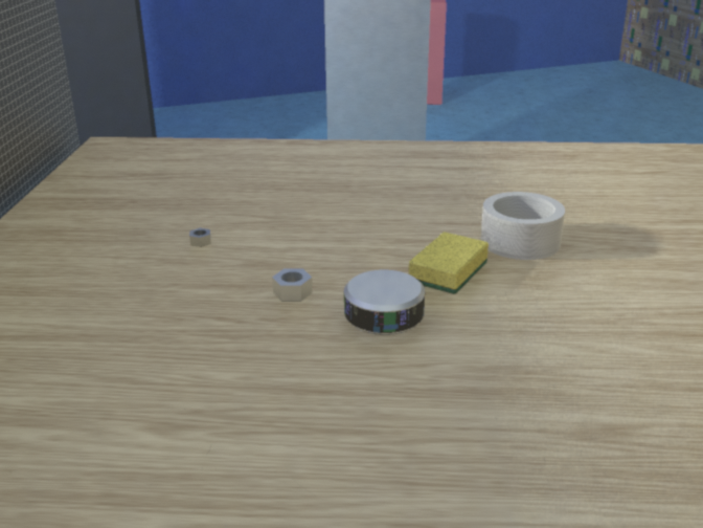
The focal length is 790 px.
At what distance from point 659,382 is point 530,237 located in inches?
10.35

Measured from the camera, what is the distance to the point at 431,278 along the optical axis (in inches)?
34.92

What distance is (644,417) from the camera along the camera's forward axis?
27.04 inches

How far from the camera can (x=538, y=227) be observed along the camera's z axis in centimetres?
93.6

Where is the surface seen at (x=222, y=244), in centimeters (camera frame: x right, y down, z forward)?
(-16.4, -2.4, 99.9)

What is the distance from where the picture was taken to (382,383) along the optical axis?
0.733 meters

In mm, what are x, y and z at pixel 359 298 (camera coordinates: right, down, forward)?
(8, 35, 805)

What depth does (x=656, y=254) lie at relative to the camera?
966mm

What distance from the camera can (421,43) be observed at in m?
2.223

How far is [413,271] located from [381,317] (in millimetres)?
120

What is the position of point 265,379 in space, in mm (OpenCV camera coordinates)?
(-81, 109, 741)

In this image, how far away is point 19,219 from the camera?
1.073 metres

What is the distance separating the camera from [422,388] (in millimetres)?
727

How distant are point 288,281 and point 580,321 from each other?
0.321 m

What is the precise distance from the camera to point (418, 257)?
902mm
